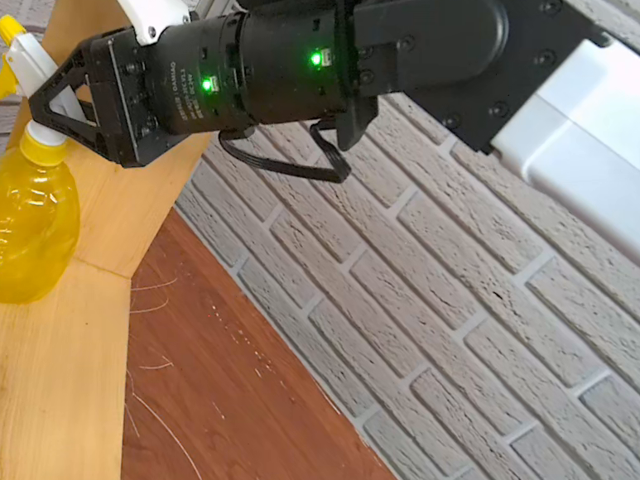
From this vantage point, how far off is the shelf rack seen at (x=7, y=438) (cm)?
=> Depth: 34.4 cm.
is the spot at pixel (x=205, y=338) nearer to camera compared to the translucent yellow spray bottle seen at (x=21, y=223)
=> no
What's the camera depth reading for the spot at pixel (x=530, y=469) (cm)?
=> About 68.5 cm.
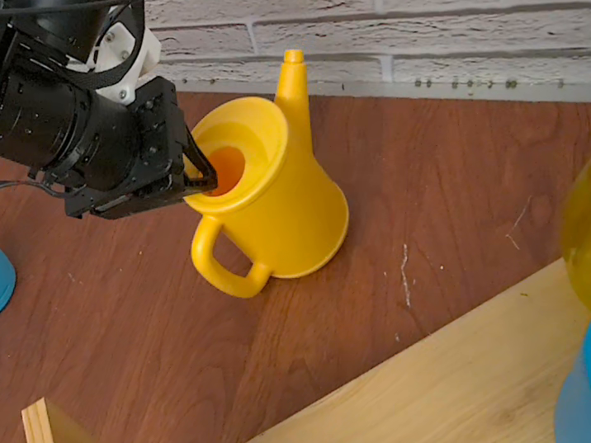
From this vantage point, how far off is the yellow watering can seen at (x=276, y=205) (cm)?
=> Depth: 43.6 cm.
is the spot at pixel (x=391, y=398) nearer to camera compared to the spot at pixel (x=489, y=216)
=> yes
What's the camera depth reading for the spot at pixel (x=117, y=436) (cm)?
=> About 45.4 cm.
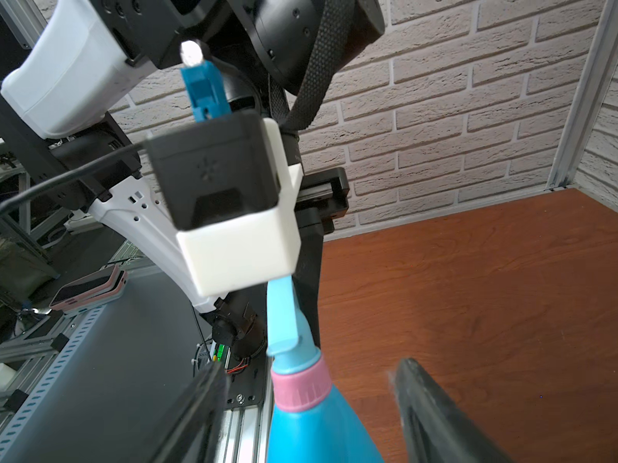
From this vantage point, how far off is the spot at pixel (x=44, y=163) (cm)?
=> Depth: 26.1 cm.
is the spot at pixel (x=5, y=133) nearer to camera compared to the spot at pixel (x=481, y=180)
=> yes
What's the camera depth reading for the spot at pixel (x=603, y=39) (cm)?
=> About 48.2 cm.
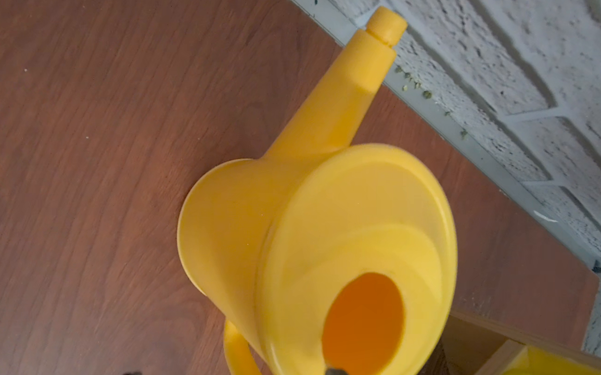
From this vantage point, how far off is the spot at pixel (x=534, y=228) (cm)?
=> Depth: 46.7 cm.
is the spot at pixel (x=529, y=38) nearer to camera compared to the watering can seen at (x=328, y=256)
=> no
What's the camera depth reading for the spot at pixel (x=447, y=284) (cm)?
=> About 13.6 cm.
